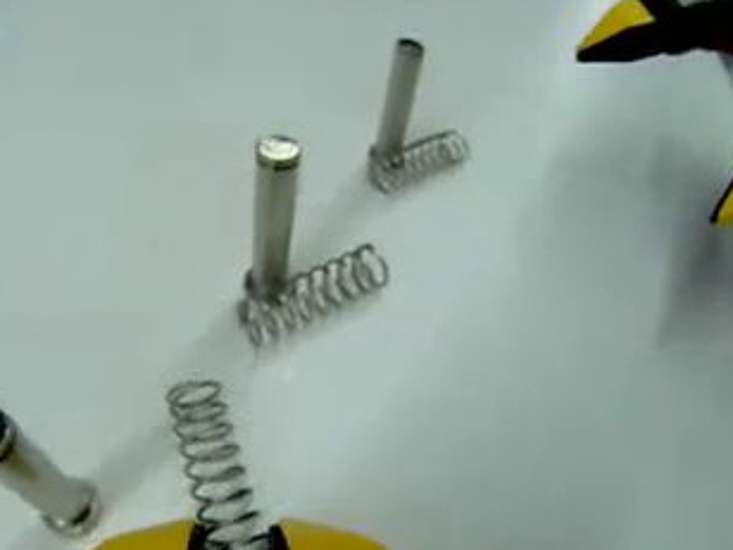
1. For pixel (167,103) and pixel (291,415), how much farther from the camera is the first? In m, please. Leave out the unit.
0.086
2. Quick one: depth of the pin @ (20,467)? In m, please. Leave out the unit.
0.069
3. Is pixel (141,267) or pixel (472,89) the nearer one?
pixel (141,267)
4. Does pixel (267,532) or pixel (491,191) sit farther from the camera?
pixel (491,191)
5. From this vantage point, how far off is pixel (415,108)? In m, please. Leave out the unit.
0.262
